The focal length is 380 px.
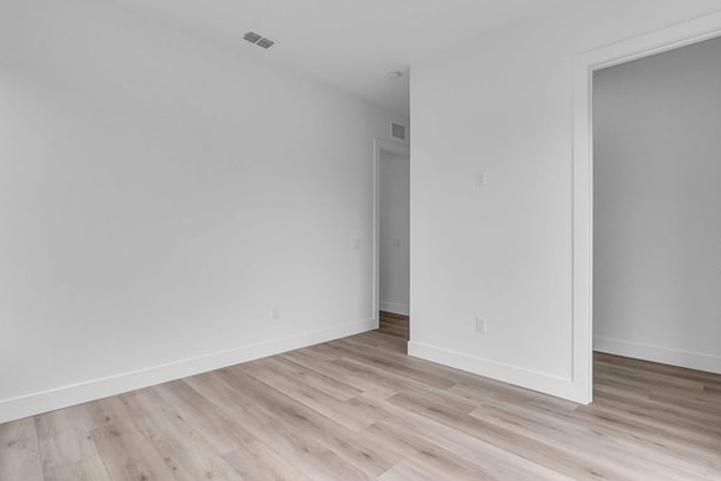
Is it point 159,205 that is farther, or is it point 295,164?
point 295,164

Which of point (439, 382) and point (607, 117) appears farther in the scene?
point (607, 117)

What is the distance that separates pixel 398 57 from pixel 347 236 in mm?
1953

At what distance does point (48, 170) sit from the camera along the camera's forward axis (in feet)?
8.49

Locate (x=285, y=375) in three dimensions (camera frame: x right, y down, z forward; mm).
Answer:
(-622, 1122, 3198)

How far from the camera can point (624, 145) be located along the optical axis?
3.57 metres

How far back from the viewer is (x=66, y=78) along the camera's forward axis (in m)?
2.67

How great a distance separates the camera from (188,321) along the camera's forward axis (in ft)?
10.6

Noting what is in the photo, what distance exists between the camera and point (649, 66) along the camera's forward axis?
3421mm

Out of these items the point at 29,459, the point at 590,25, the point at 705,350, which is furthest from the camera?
the point at 705,350

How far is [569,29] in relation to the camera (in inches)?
107

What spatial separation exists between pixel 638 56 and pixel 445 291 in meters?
2.20

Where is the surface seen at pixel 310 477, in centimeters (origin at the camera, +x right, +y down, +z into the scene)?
(-24, 113, 182)

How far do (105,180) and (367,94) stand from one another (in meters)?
2.87

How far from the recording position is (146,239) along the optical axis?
9.87 ft

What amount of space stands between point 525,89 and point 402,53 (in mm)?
1223

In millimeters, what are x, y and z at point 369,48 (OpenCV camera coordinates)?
(88, -1728, 3474)

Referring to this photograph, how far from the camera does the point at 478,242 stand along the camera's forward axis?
10.5 ft

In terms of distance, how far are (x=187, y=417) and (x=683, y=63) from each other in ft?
15.7

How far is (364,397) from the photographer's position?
2.73 metres

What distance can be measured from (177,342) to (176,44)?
2.44m

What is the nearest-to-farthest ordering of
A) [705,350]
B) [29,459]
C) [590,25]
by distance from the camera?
1. [29,459]
2. [590,25]
3. [705,350]

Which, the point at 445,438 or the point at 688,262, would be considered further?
the point at 688,262
